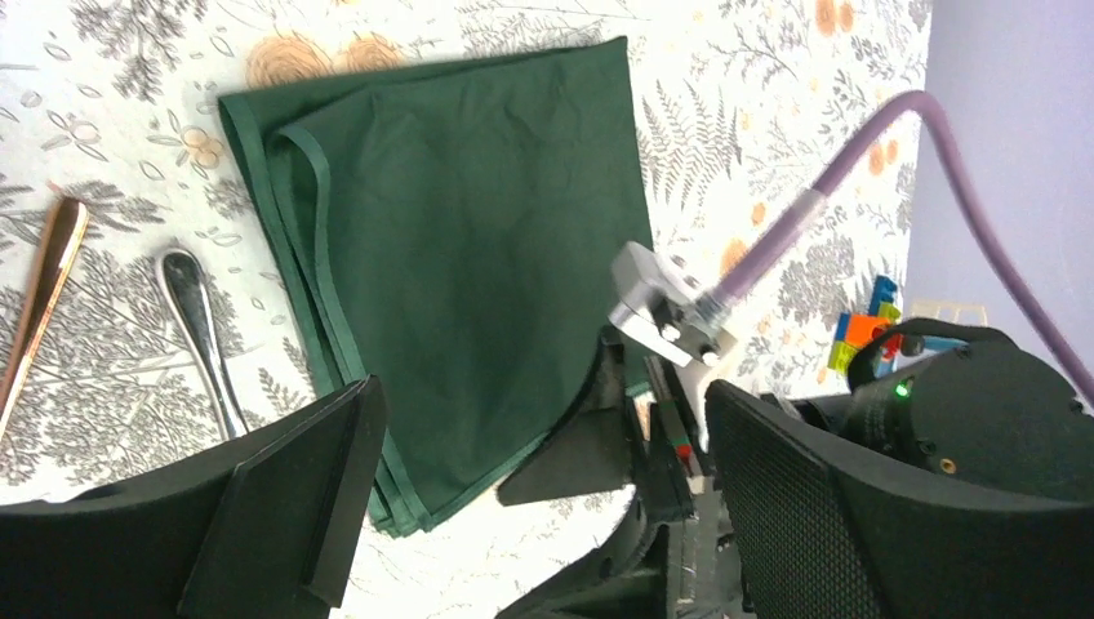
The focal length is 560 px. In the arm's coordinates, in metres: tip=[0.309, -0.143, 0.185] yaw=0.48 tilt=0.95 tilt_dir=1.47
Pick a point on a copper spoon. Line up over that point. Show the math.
Copper spoon: pixel (66, 218)
Where the gripper would land: (346, 319)
Gap right in the image ≈ -0.105 m
Gap up in the image ≈ 0.048 m
Image right, in the arm's axes = (cos(yaw), sin(yaw)) = (cos(0.48), sin(0.48)) = (0.887, 0.462)
Image up, in the arm's axes = (-sin(yaw), cos(yaw)) = (-0.462, 0.887)
Move = gap right × image right + gap up × image up = -0.105 × (0.887, 0.462) + 0.048 × (-0.462, 0.887) = (-0.115, -0.006) m
New position = tip + move = (0.309, -0.143) + (-0.115, -0.006) = (0.194, -0.149) m
Distance to move = √((-0.115)² + (-0.006)²) = 0.115 m
Already lined up (within 0.02 m)? 0.115 ≥ 0.02, so no
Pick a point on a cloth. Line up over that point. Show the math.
Cloth: pixel (443, 177)
Where the gripper would land: (346, 319)
Gap right in the image ≈ 0.058 m
Gap up in the image ≈ 0.076 m
Image right, in the arm's axes = (cos(yaw), sin(yaw)) = (cos(0.48), sin(0.48)) = (0.887, 0.462)
Image up, in the arm's axes = (-sin(yaw), cos(yaw)) = (-0.462, 0.887)
Move = gap right × image right + gap up × image up = 0.058 × (0.887, 0.462) + 0.076 × (-0.462, 0.887) = (0.016, 0.094) m
New position = tip + move = (0.309, -0.143) + (0.016, 0.094) = (0.325, -0.049) m
Distance to move = √(0.016² + 0.094²) = 0.095 m
Already lined up (within 0.02 m)? 0.095 ≥ 0.02, so no
